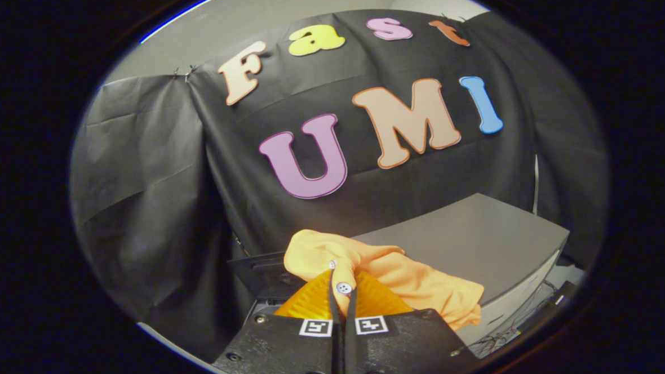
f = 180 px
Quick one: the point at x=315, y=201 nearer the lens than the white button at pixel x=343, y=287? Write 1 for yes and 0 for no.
0
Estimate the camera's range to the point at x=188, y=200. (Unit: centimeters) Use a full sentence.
Along the camera's viewing axis, the point at x=188, y=200 is 48.8 centimeters out.
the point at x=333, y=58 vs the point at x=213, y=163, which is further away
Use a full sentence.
From the camera's viewpoint, the farther of the point at x=333, y=58 and the point at x=213, y=163 is the point at x=213, y=163.
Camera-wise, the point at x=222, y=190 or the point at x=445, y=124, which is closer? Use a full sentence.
Of the point at x=222, y=190 and the point at x=445, y=124, the one in front from the camera's view is the point at x=445, y=124.
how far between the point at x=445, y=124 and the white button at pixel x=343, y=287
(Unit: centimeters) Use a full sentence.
The vector from the point at x=445, y=124 to the white button at pixel x=343, y=287 has a length of 65.0 centimeters.
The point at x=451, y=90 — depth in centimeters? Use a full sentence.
From where the picture was taken, the point at x=451, y=90 is about 48.2 centimeters away.
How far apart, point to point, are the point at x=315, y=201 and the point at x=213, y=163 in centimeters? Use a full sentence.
The actual distance between the point at x=315, y=201 and the point at x=213, y=163 is close to 44.0 centimeters.
